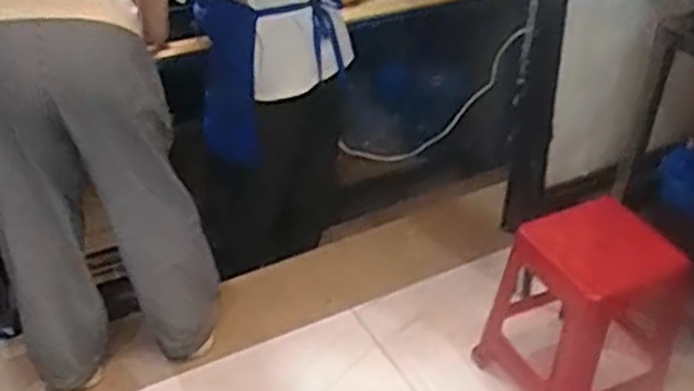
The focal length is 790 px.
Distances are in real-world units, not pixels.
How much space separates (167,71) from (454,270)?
3.033 feet

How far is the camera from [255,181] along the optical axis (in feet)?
7.028

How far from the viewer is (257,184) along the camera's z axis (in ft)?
7.036

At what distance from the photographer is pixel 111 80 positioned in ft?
5.082

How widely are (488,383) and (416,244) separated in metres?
0.468

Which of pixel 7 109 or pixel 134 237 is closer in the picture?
pixel 7 109

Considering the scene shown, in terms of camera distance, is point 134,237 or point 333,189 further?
point 333,189

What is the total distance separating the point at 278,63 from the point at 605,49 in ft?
2.474

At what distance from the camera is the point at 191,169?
2.194 metres

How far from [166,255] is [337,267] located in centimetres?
49.9

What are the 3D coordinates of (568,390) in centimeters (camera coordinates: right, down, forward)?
(46.0, 40.6, 165.0)

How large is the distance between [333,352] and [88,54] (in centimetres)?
89.9

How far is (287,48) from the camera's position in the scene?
1.919m

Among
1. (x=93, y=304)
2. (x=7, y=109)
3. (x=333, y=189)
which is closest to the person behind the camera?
(x=7, y=109)

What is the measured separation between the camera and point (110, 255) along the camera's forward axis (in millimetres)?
2296

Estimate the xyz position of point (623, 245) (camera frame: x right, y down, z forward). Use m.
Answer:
(0.545, 0.099, 1.578)

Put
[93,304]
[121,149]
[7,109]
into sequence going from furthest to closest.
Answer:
[93,304] > [121,149] > [7,109]

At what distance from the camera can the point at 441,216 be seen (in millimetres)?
2249

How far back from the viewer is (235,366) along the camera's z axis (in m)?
1.860

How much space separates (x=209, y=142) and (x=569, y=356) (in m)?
1.031

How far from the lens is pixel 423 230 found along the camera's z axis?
7.272 feet

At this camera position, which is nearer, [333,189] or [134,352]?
[134,352]

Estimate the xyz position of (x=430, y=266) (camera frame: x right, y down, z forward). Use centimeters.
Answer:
(22.4, 19.1, 213.2)
